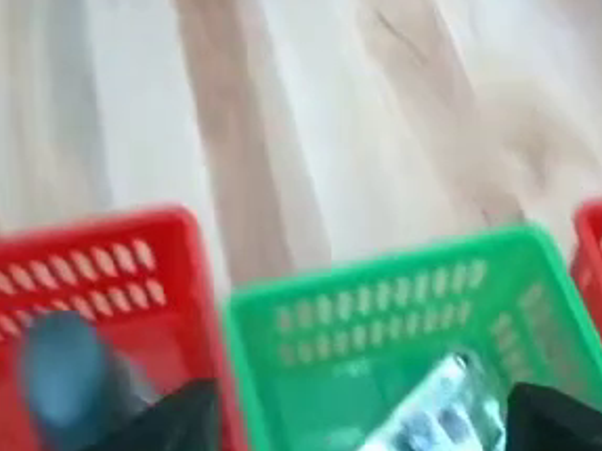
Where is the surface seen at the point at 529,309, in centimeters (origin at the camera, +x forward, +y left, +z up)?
(23.6, -8.0, -3.0)

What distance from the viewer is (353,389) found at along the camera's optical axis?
0.255 metres

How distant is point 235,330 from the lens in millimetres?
207

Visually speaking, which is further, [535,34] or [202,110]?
[535,34]

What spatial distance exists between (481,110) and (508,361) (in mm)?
128

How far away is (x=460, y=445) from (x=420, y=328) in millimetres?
45

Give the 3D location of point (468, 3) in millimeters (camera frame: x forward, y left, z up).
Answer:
(359, -86, 113)

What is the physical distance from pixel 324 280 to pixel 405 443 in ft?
0.228

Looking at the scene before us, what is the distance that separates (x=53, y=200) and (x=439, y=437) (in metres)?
0.187

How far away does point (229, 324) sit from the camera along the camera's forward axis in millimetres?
208

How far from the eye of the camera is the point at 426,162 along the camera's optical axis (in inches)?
12.21

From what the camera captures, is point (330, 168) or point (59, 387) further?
point (330, 168)

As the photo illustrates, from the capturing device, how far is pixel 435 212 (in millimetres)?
297

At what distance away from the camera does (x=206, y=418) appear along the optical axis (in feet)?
0.294

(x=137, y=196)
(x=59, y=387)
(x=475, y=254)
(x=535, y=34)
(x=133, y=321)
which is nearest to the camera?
(x=59, y=387)

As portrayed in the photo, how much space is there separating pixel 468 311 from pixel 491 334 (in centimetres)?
1.6

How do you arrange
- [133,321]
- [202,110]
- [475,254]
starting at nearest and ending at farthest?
[475,254]
[133,321]
[202,110]

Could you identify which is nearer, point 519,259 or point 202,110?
point 519,259

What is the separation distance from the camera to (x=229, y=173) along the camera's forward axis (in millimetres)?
303

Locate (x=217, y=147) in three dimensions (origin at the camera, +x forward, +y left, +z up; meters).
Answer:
(0.310, 0.038, 0.034)

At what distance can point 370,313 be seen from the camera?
23.9cm

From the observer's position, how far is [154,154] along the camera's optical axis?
12.08 inches

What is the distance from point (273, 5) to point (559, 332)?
22.0 centimetres
